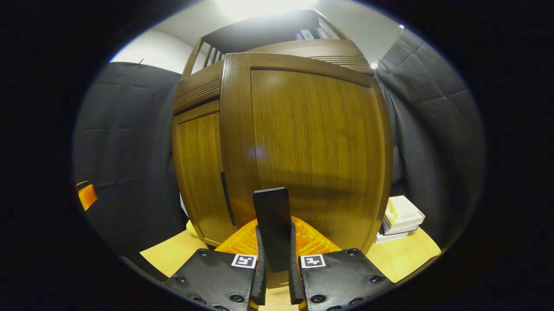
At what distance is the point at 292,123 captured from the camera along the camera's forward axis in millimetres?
148

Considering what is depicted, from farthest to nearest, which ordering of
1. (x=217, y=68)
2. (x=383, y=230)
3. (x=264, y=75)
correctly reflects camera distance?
(x=383, y=230) → (x=217, y=68) → (x=264, y=75)

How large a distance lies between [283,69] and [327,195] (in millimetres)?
187

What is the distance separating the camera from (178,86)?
321 mm

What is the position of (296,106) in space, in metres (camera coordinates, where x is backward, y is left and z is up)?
(-0.145, -0.021, 0.067)

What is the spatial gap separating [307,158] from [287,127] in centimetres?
4.5

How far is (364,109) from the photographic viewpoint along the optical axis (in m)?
0.152

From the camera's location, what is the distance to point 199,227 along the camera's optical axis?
0.350m

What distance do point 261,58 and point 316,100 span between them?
0.320ft

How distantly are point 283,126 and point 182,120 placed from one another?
33.9 centimetres

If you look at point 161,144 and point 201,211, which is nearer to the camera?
point 201,211

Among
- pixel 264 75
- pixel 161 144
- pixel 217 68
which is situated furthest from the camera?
pixel 161 144

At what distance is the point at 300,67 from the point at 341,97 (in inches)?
2.69

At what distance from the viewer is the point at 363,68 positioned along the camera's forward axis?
187 millimetres

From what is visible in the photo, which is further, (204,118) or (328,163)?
(204,118)

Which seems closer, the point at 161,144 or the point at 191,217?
the point at 191,217

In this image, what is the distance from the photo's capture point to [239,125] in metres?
0.138

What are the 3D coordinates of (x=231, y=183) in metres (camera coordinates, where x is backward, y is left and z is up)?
(-0.143, 0.050, -0.031)

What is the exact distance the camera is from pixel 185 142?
1.050 ft

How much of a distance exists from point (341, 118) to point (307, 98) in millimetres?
51

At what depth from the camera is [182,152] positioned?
1.067 feet

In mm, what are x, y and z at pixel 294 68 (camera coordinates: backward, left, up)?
(-137, -21, 128)

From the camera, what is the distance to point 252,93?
13.9 centimetres
